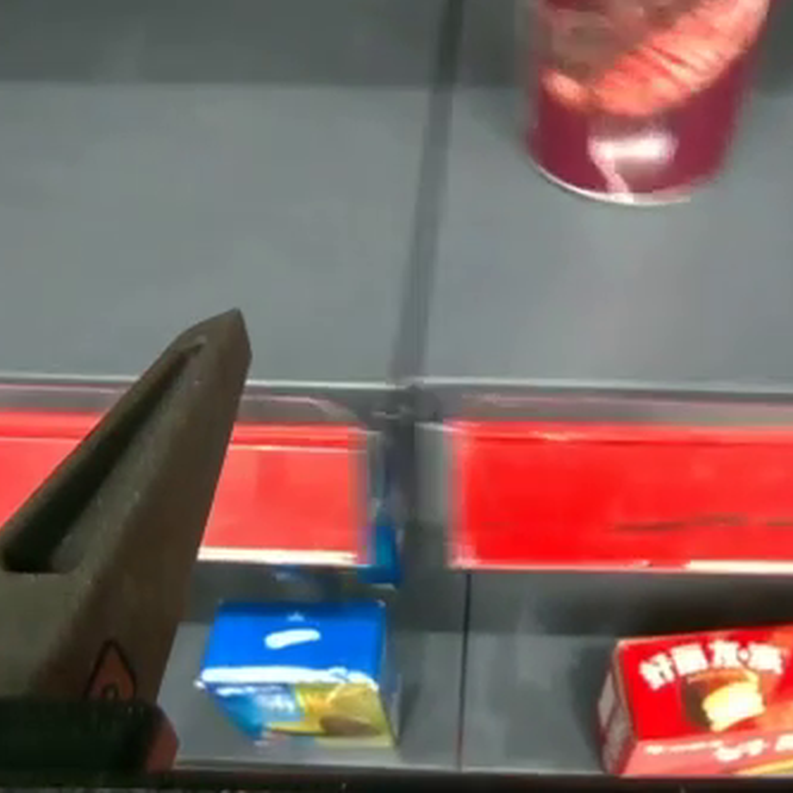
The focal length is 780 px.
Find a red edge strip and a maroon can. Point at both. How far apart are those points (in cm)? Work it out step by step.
Red edge strip: pixel (582, 496), depth ≈ 20.1 cm
Maroon can: pixel (651, 3), depth ≈ 20.1 cm
Offset in the image plane ≈ 12.9 cm
Depth offset = 20.1 - 20.1 = 0.0 cm
Distance = sqrt(offset in the image plane^2 + depth offset^2) = sqrt(12.9^2 + 0.0^2) = 12.9 cm
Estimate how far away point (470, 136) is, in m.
0.271
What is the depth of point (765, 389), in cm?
20.1
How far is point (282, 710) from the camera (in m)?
0.482
